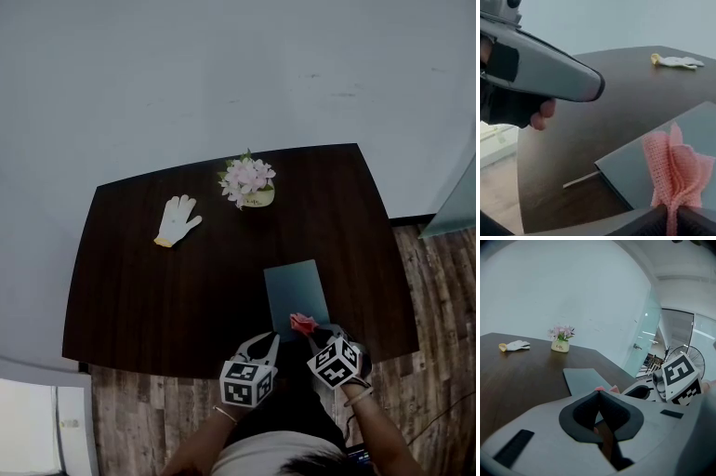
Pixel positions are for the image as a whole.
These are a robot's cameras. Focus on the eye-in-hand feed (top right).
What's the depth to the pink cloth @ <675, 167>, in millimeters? 100 mm.
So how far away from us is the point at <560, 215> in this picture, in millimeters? 146 mm.
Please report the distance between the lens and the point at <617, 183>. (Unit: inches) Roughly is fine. 6 in.
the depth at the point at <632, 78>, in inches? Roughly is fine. 17 in.
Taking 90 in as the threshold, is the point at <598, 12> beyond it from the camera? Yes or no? No.
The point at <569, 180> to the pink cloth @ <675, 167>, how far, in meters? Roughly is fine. 0.13 m.
